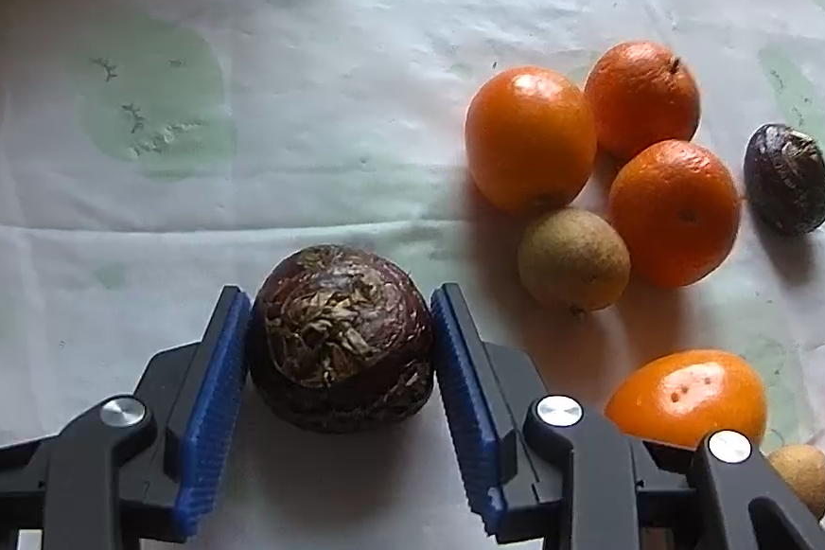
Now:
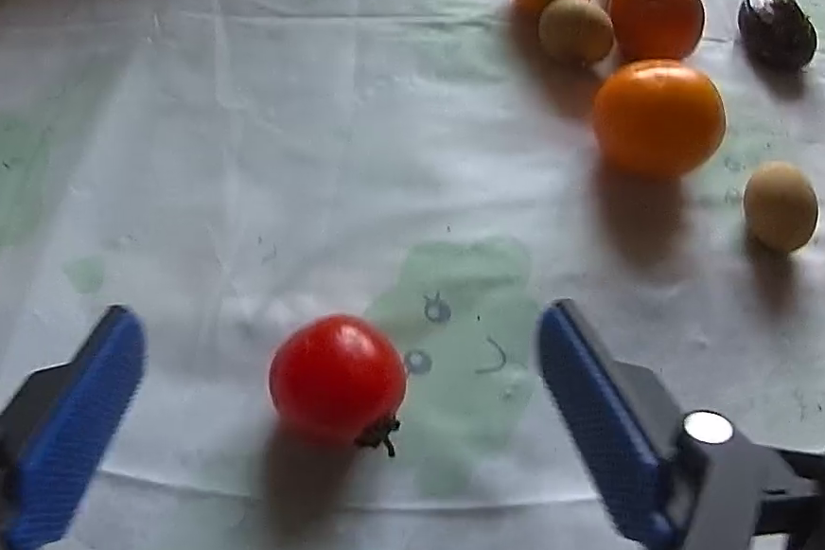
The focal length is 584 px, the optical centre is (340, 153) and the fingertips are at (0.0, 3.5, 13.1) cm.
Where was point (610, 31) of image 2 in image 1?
[626, 270]
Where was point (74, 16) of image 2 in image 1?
out of view
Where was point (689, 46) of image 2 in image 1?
[714, 266]
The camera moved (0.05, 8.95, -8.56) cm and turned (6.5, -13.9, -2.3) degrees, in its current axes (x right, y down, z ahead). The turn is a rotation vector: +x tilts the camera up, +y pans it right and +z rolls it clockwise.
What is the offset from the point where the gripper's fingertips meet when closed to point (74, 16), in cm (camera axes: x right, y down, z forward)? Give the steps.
In image 1: out of view, so can't triangulate
Estimated depth ≈ 24.2 cm
Right of the camera ≈ -12.2 cm
Down from the camera ≈ -6.2 cm
Offset = (right, down, depth) − fingertips = (-12.2, -6.2, 24.2) − (0.0, 3.5, 13.1) = (-12.2, -9.7, 11.1) cm
Would the fingertips close on that exact spot? no
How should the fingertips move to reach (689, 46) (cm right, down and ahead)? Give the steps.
In image 1: (714, 266)
Lens distortion: too large to triangulate
Estimated depth ≈ 18.9 cm
Right of the camera ≈ 13.2 cm
Down from the camera ≈ -4.0 cm
Offset = (right, down, depth) − fingertips = (13.2, -4.0, 18.9) − (0.0, 3.5, 13.1) = (13.2, -7.5, 5.8) cm
Would the fingertips close on that exact spot? no
